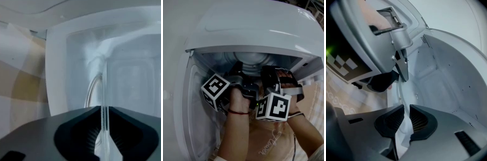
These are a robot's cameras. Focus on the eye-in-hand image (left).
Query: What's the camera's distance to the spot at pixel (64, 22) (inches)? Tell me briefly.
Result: The camera is separated from the spot at pixel (64, 22) by 2.6in.
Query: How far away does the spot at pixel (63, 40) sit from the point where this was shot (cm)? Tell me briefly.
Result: Looking through the camera, the spot at pixel (63, 40) is about 7.6cm away.
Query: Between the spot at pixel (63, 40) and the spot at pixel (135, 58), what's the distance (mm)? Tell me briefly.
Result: As the crow flies, the spot at pixel (63, 40) to the spot at pixel (135, 58) is 269mm.
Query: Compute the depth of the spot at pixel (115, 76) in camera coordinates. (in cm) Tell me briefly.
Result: The camera is separated from the spot at pixel (115, 76) by 29.6cm.
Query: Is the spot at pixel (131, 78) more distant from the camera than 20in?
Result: no
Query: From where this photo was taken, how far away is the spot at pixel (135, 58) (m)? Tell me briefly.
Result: The spot at pixel (135, 58) has a depth from the camera of 0.237m.
